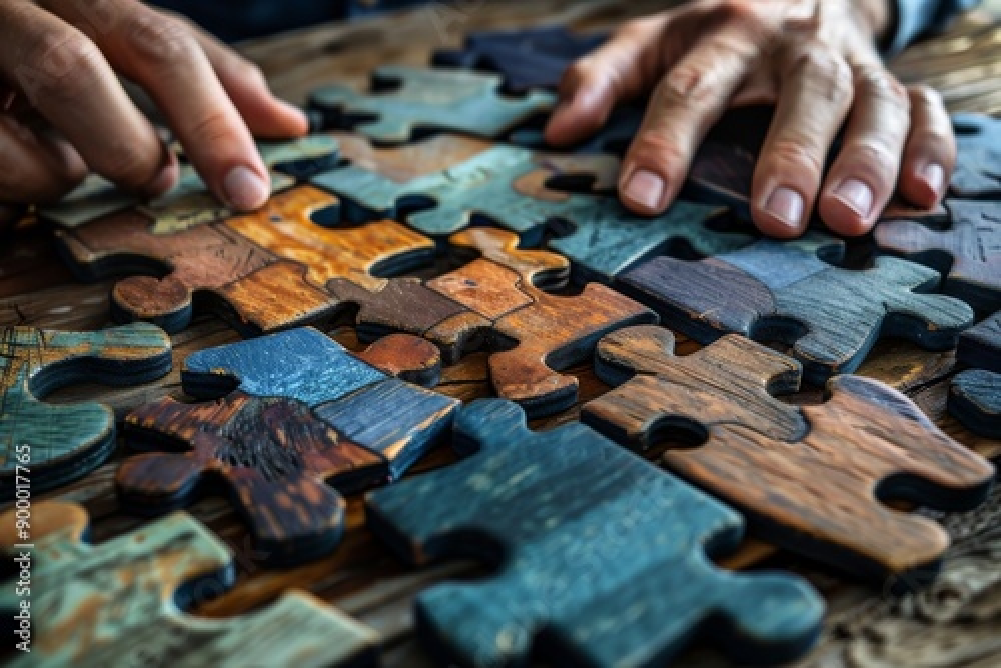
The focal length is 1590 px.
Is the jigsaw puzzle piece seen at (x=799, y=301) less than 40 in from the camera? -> yes
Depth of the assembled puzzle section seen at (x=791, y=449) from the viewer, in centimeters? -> approx. 40.3 cm
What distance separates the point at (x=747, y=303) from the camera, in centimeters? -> approx. 46.9 cm
